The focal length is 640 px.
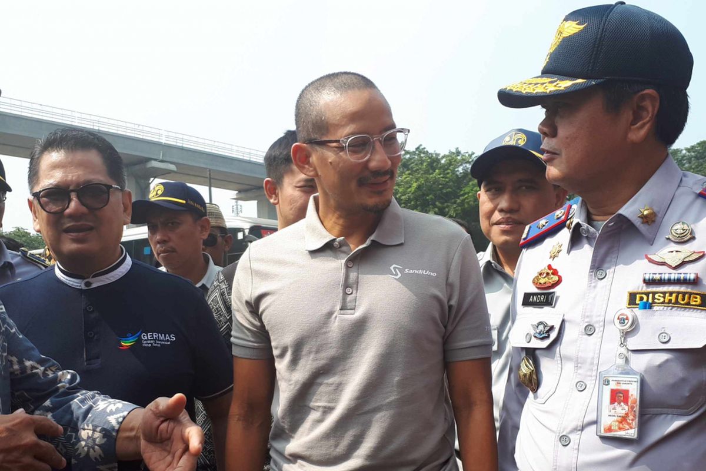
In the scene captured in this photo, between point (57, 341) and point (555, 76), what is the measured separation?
1996mm

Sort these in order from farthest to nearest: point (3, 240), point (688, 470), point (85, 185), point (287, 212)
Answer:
point (3, 240), point (287, 212), point (85, 185), point (688, 470)

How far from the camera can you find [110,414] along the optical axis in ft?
6.64

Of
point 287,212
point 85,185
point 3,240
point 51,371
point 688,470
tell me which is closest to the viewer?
point 688,470

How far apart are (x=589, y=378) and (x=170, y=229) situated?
3.36m

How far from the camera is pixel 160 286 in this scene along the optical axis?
8.46 feet

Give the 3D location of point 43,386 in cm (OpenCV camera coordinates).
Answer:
(-98, 48, 204)

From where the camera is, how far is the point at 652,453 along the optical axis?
1.80 m

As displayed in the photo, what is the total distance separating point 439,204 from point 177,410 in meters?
31.9

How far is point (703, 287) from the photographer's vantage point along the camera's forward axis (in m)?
1.81

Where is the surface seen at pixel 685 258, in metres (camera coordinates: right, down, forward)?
(0.96, 0.07, 1.86)

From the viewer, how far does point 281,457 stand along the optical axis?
2195mm

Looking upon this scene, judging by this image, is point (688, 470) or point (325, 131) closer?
point (688, 470)

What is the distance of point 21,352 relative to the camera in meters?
2.03

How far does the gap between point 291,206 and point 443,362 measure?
1.59 metres

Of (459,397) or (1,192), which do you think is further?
(1,192)

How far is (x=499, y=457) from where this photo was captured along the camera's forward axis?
7.55 feet

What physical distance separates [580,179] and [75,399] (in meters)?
1.79

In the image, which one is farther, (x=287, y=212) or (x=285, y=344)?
(x=287, y=212)

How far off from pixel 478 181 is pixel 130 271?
6.11 feet

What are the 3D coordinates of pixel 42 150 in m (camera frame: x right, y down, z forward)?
(-1.27, -0.35, 2.62)

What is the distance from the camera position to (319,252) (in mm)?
2238

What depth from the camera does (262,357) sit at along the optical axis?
2281mm
